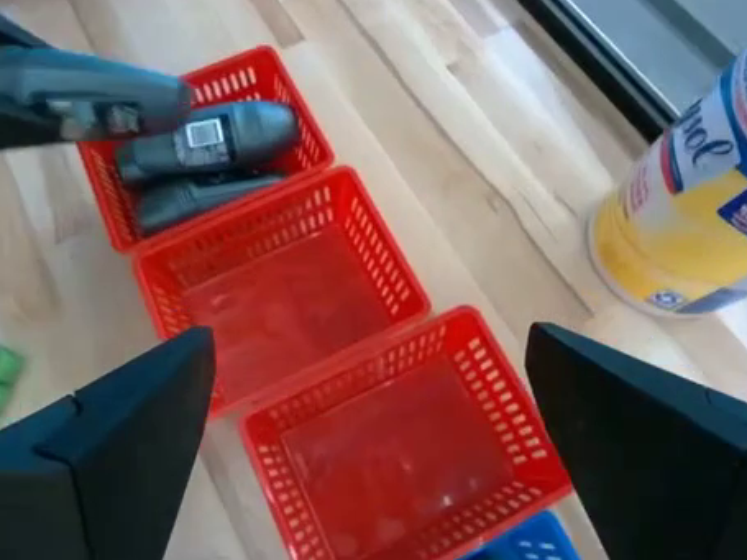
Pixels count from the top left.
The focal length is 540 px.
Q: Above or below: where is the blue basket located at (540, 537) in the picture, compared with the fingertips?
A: In the picture, the blue basket located at (540, 537) is below the fingertips.
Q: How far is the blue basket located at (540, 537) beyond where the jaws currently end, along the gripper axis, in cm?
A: Roughly 12.0 cm ahead of the tips.
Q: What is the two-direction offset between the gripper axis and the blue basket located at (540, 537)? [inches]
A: Shift 4.0 in right and 7.2 in down.
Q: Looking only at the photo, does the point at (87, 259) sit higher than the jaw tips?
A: Yes.
